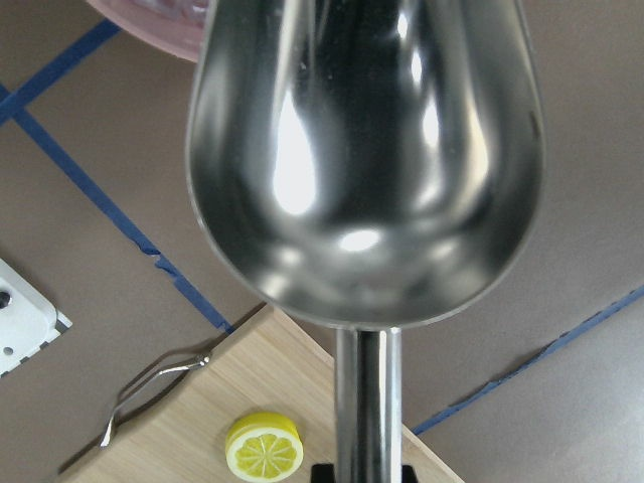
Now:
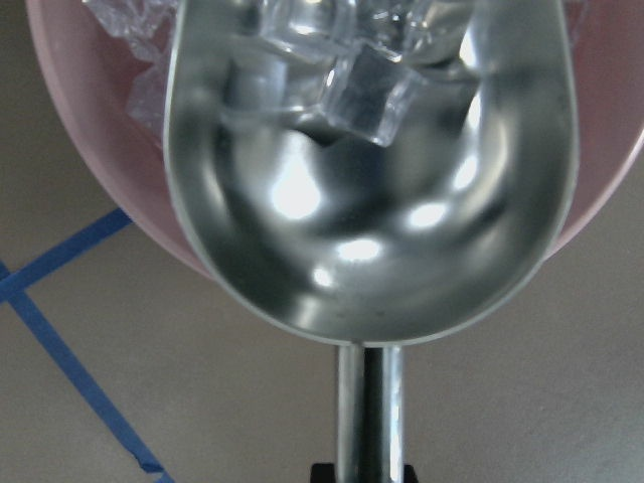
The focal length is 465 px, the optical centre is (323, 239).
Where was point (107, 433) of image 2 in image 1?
[111, 225]
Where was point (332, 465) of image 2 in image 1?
on the gripper
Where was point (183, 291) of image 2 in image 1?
[156, 102]
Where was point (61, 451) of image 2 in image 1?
[77, 241]
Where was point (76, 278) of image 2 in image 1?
[66, 94]
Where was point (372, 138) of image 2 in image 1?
out of view
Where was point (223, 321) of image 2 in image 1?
hidden
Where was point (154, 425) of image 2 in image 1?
[148, 217]
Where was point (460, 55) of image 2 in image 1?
out of view
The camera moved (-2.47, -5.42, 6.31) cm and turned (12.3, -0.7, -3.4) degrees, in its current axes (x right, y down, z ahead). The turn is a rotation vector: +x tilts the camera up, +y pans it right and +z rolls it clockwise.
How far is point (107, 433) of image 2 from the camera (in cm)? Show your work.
Same point in image 1: (111, 225)
Lens distortion: small
Without the rotation = (111, 225) rotated by (-12.3, 0.7, 3.4) degrees = (113, 313)
Disparity in y = 313 - 433 = -120 px
Pixels from centre = 313 - 239 = 74 px
Depth = (focal length * move down - pixels from centre * move ahead) / disparity = (465 * (-5.42) - 74 * 6.31) / (-120) = (-2520.3 - 466.94) / (-120) = -2987.24 / (-120) = 24.9 cm
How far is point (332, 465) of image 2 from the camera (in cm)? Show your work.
Same point in image 1: it moves with the camera, so can't triangulate
Depth by eye: about 12.4 cm
